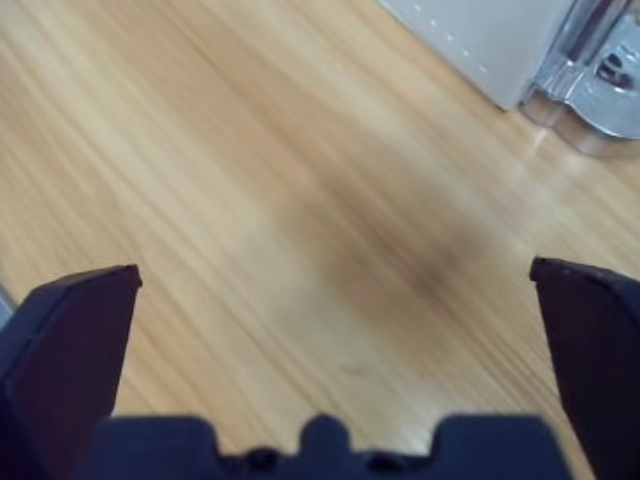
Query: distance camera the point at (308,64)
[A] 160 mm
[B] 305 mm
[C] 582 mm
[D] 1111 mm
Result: B
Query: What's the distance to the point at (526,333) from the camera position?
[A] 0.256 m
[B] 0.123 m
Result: A
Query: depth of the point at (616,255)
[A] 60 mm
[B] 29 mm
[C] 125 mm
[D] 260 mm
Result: D
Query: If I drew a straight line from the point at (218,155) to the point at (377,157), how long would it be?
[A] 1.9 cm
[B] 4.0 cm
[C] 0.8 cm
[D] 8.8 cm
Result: D
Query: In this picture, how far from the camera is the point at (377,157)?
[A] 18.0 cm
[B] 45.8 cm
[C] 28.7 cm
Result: C
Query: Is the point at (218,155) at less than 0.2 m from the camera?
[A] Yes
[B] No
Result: B
